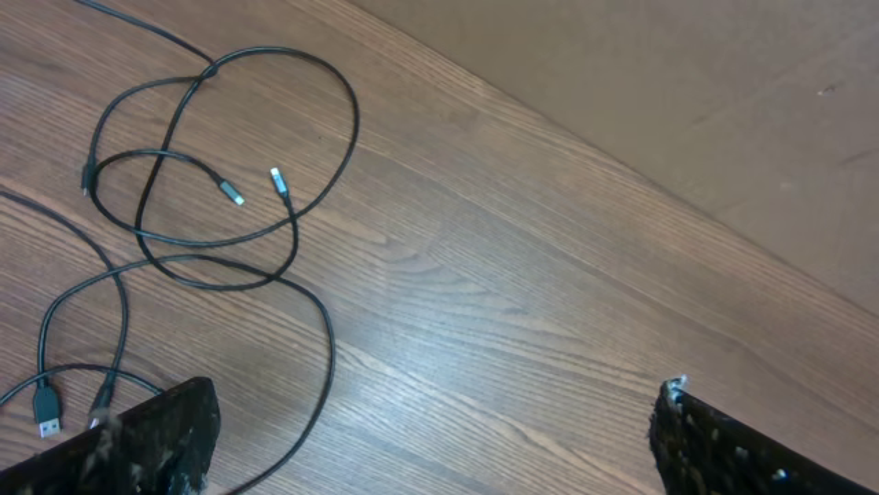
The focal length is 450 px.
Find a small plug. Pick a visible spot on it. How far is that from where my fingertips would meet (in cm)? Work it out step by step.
Where the fingertips would meet: at (436, 406), depth ≈ 9.5 cm
Small plug: at (47, 403), depth ≈ 37.7 cm
Ahead = object depth - fingertip depth = 37.7 - 9.5 = 28.2 cm
Right of the fingertips ≈ -33.5 cm
Down from the fingertips ≈ 9.8 cm
Straight-line distance = √(ahead² + right² + down²) = √(28.2² + (-33.5)² + 9.8²) = 44.9 cm
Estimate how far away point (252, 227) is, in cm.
46.3
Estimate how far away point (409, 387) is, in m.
0.471
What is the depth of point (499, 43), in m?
0.529
